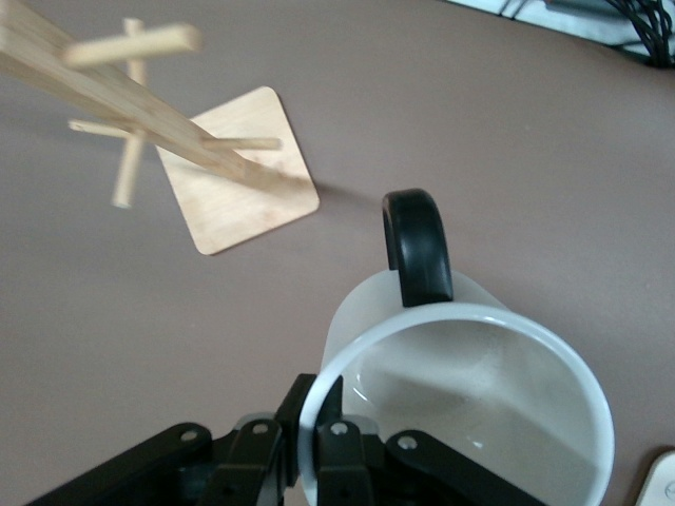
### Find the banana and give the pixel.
Not in frame

### Please estimate how far pixel (507, 371) lies from pixel (335, 127). I need it in cm.
38.3

